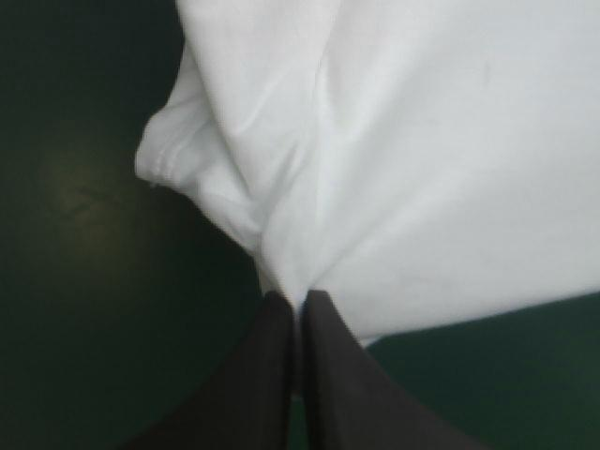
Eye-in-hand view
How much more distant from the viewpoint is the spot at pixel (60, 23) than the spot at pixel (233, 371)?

105 mm

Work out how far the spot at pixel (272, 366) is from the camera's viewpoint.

82 mm

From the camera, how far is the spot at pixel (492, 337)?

229 mm

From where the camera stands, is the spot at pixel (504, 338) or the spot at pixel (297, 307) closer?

the spot at pixel (297, 307)

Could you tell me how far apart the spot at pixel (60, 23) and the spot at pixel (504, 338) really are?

243 mm

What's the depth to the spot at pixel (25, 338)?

216 mm

